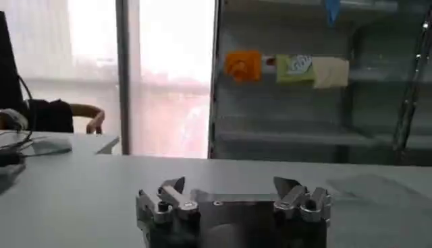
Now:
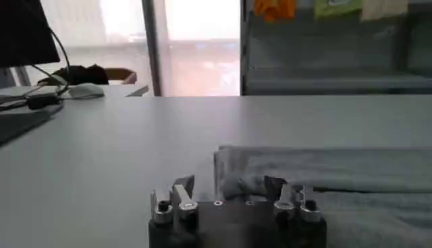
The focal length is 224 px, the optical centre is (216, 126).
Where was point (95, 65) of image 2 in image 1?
[59, 100]
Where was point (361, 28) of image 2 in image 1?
[314, 89]
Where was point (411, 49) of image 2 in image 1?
[353, 111]
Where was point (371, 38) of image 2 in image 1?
[322, 98]
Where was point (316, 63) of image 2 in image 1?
[278, 115]
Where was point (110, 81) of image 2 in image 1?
[75, 118]
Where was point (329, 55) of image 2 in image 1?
[288, 109]
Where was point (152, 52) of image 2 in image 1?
[123, 92]
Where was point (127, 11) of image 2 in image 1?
[101, 50]
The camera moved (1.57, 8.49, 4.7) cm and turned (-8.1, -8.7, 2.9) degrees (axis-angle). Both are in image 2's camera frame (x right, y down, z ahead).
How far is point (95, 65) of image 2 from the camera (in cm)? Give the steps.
In image 1: (59, 100)
Lens distortion: small
Corrected for the turn = (59, 100) rotated by (8.1, 8.7, -2.9) degrees = (101, 78)
Parallax in y = 78 - 65 = 13 px
Pixels from centre = 78 - 126 = -48 px
Depth = (focal length · move down - pixels from centre · move ahead) / parallax = (224 · 8.49 - (-48) · 4.7) / 13 = (1901.76 - (-225.6)) / 13 = 2127.36 / 13 = 163.6 cm
